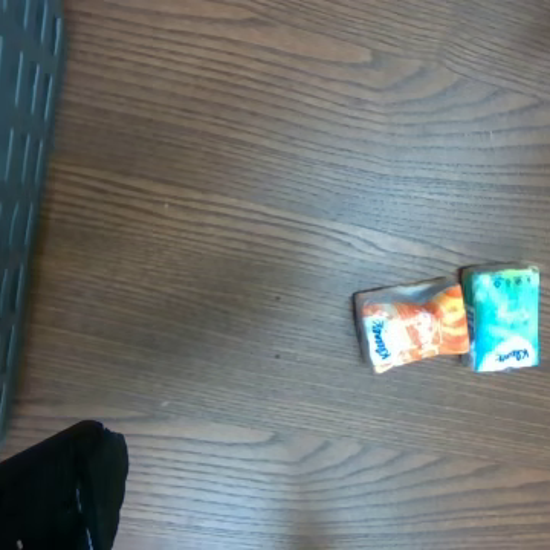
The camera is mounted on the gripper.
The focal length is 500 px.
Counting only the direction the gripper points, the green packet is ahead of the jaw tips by 9.5 in.
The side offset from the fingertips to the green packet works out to 4.1 in to the right.
